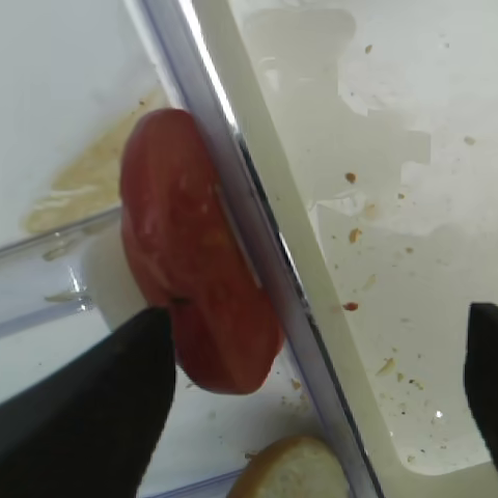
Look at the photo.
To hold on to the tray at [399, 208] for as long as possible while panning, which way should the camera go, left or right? right
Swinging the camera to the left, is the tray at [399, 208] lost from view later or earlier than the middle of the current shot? earlier
